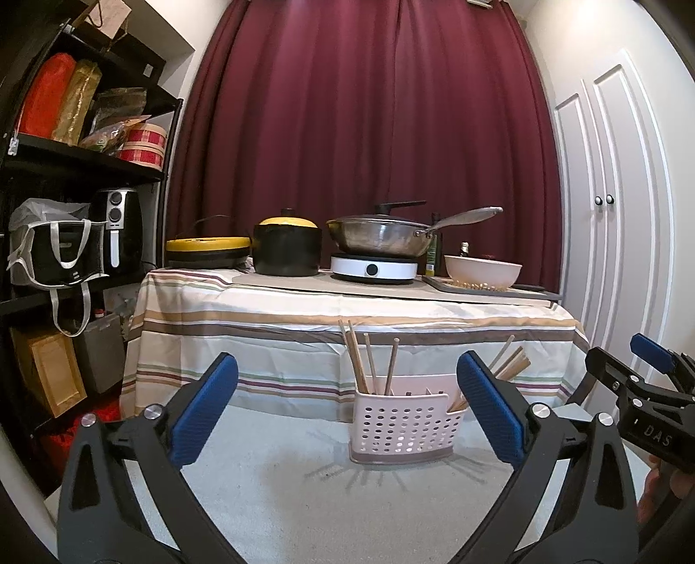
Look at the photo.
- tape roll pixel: No tape roll in view
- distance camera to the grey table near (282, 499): 10.9 inches
